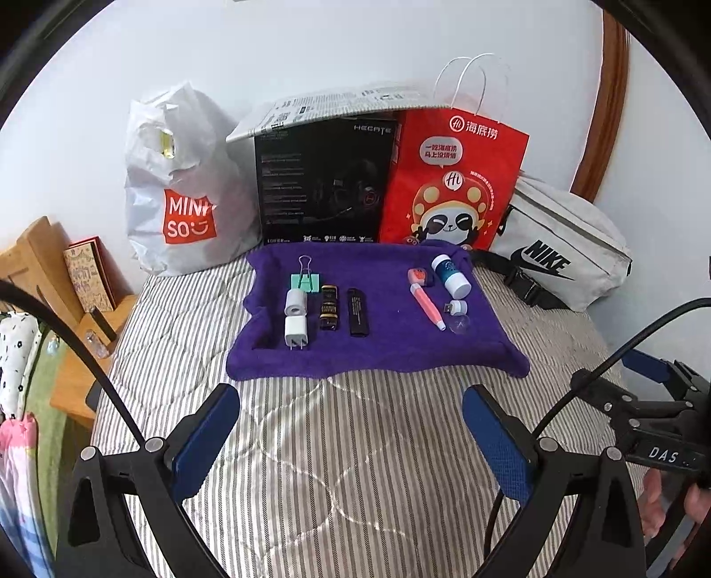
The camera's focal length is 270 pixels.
**Question:** Can you tell how far the surface at 324,429 is from the camera? Roughly is fine.
**Answer:** Around 274 millimeters.

**Question:** Is the surface at 176,394 in excess of 560 millimeters from the lens? Return a boolean.
**Answer:** False

**Question:** Camera-to-surface at 526,325 range? Roughly is fine.
**Answer:** Estimated at 400 millimeters.

